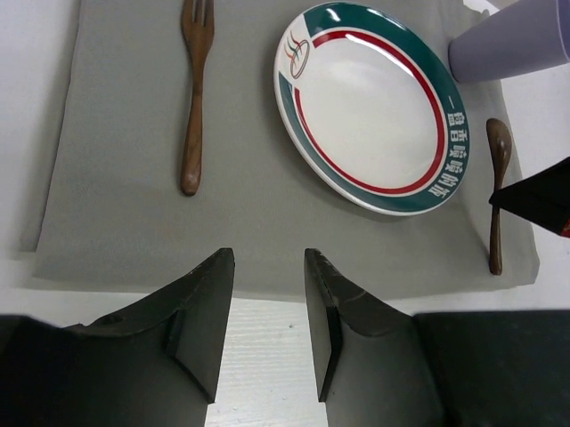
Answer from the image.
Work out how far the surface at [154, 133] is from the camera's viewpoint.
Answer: 0.220 m
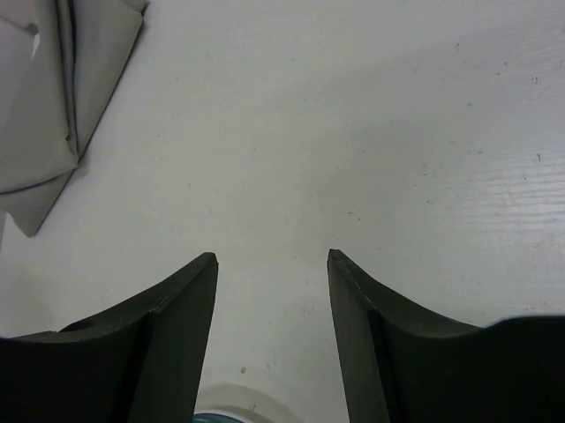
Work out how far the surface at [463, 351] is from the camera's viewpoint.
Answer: 0.042 m
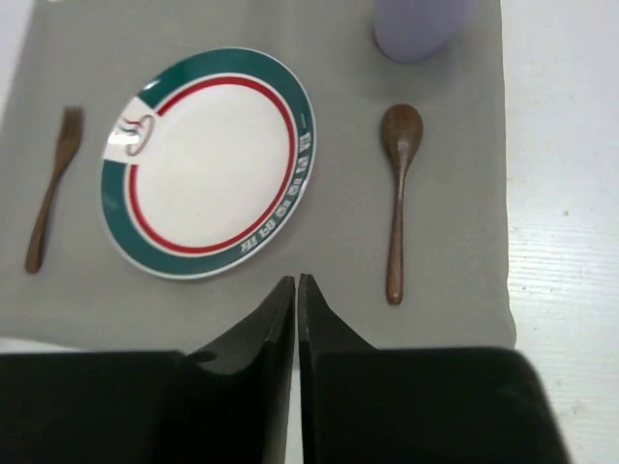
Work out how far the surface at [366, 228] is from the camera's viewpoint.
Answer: 0.301 m
